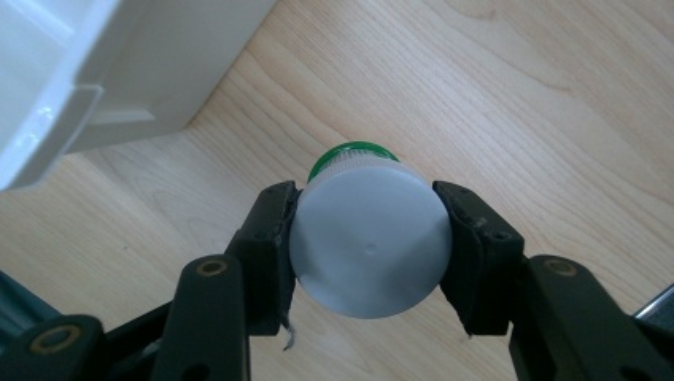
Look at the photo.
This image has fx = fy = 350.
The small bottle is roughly 4.0 cm across.
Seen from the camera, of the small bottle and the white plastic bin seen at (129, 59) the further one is the white plastic bin.
